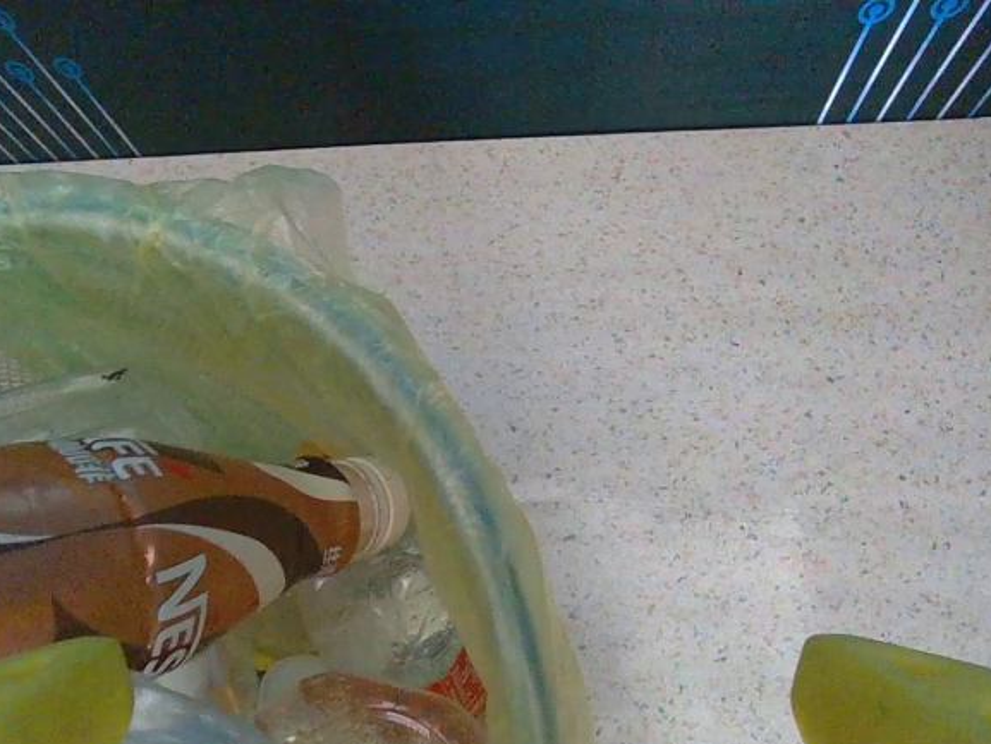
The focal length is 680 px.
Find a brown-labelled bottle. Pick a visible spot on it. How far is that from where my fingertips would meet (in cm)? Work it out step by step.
Where the fingertips would meet: at (459, 669), depth: about 9.3 cm
Brown-labelled bottle: at (146, 545), depth: about 13.6 cm
Forward = object depth - fingertip depth = 13.6 - 9.3 = 4.3 cm
Right of the fingertips: about -6.3 cm
Down from the fingertips: about -0.9 cm
Distance = sqrt(forward^2 + right^2 + down^2) = sqrt(4.3^2 + (-6.3)^2 + (-0.9)^2) = 7.7 cm
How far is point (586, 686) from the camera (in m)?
0.366
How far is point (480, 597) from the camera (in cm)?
11.4
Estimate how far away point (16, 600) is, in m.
0.116
